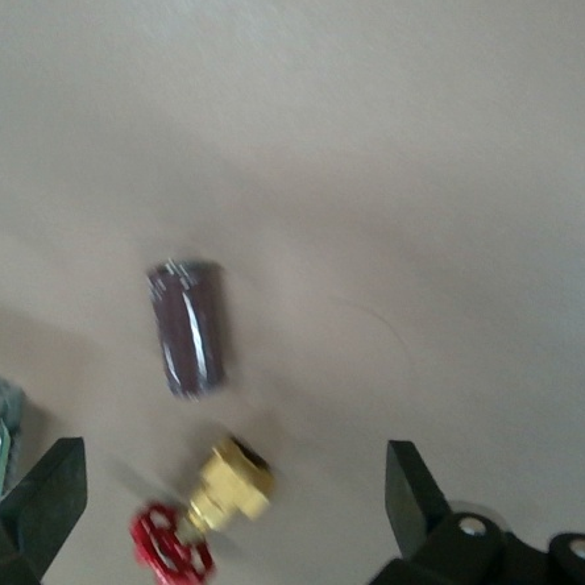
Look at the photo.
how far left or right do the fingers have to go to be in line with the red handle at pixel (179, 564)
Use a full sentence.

Relative to the jaws, the side-to-side position of the red handle at pixel (179, 564) is 3.5 cm to the left.

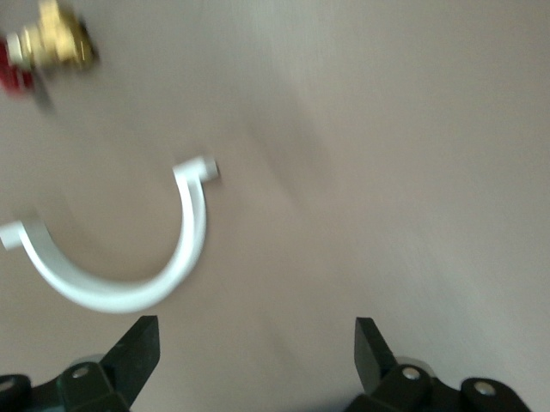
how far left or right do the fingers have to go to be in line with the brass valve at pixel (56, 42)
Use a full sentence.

Relative to the jaws, the side-to-side position of the brass valve at pixel (56, 42) is 15.3 cm to the left.

